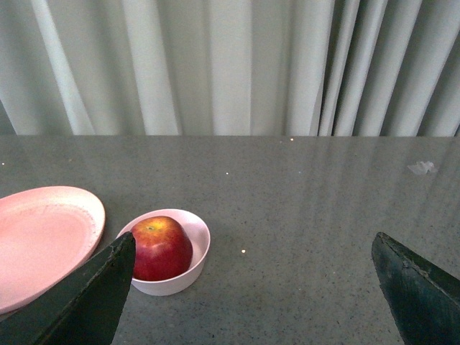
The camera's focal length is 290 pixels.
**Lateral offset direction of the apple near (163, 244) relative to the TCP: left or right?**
Left.

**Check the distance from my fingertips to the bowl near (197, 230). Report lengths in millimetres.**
315mm.

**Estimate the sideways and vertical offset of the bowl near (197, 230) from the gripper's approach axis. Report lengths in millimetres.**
Left: 56mm / down: 200mm.

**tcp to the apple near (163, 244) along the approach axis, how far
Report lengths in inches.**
7in.

